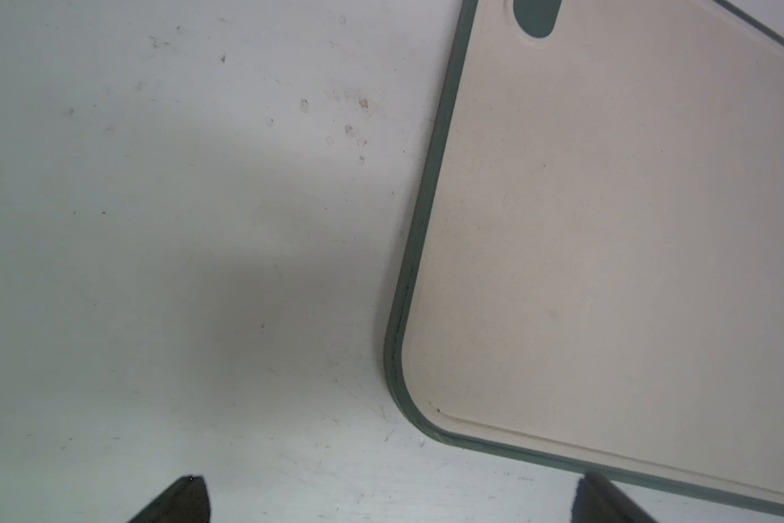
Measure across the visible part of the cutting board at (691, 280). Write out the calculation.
Real size ~ 28.9 cm
Edge pixels: (648, 484), (747, 15)
Size in pixels = sqrt((747 - 648)**2 + (484 - 15)**2) = 479 px
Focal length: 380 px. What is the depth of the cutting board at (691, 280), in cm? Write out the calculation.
Distance = focal length * real size / size in pixels = 380 * 28.9 / 479 = 22.9 cm
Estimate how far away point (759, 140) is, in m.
0.244
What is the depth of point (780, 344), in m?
0.232
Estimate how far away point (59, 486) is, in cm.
13.3
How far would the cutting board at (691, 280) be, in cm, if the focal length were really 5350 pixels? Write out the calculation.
Distance = focal length * real size / size in pixels = 5350 * 28.9 / 479 = 322.8 cm
